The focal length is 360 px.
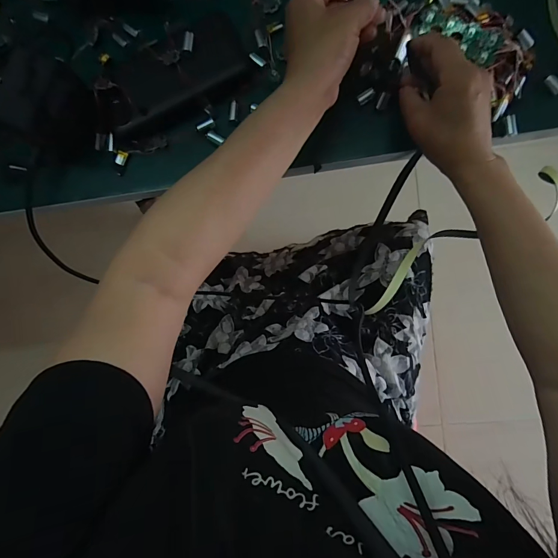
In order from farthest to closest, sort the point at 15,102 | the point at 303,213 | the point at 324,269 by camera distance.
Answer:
the point at 303,213
the point at 324,269
the point at 15,102

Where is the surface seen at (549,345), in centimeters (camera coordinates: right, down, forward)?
(20.6, 5.0, 27.3)

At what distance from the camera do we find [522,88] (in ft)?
1.142

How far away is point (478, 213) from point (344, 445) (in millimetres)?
218

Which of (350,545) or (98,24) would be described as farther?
(98,24)

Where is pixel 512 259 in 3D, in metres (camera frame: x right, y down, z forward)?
(0.189, -0.016, 0.292)

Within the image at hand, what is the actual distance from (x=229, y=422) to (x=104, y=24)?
0.419 metres

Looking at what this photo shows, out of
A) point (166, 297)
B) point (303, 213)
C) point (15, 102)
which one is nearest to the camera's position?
point (166, 297)

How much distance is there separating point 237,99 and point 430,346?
0.920 m

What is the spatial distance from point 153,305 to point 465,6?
15.74 inches

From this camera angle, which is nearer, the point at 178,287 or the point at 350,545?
the point at 350,545

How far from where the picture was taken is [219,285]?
721 mm

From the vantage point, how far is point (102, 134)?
0.373m

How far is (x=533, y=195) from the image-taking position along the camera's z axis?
4.391 ft

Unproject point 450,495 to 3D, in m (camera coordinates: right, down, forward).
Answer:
(0.095, 0.120, 0.201)

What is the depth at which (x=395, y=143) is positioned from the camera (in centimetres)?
37.7

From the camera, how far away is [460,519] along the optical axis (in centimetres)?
18.8

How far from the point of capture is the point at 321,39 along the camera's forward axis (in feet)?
0.897

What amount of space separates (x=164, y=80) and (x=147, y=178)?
0.098 m

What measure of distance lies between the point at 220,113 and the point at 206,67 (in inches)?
1.73

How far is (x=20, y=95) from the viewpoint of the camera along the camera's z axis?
314 millimetres

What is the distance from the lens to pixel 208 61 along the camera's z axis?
36.0 cm

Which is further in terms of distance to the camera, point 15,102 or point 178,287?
point 15,102
